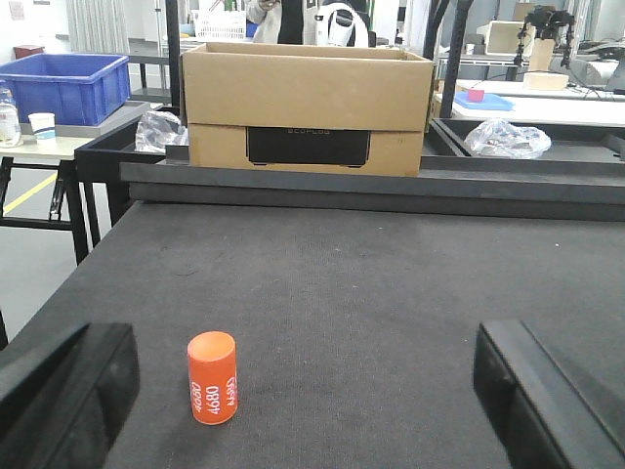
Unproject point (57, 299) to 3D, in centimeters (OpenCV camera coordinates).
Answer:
(-33.5, 11.6, 66.6)

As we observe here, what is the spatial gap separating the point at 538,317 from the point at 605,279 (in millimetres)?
187

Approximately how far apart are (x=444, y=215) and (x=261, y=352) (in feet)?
1.783

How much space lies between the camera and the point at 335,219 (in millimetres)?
941

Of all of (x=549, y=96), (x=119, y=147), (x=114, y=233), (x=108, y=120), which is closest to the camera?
(x=114, y=233)

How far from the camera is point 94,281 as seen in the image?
0.714m

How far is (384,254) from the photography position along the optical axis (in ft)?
2.680

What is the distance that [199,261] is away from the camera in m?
0.777

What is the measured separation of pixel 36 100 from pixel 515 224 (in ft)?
4.604

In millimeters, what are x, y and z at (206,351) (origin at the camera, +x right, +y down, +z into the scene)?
(-92, 130, 462)

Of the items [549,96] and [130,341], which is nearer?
[130,341]

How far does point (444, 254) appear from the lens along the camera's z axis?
2.726 feet

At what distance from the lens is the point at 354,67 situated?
0.893 meters

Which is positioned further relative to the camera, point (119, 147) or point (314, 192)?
point (119, 147)

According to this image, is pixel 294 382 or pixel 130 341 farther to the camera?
pixel 294 382

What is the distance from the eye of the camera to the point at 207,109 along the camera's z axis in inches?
36.11

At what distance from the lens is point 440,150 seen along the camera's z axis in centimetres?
166.7

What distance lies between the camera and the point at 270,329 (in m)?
0.621

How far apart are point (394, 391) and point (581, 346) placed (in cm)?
26.8

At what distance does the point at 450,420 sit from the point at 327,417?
126 mm

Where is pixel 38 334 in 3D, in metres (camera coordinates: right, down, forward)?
(-0.323, 0.147, 0.598)

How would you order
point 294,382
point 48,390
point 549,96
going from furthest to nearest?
point 549,96 > point 294,382 > point 48,390

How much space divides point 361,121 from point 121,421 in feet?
2.876
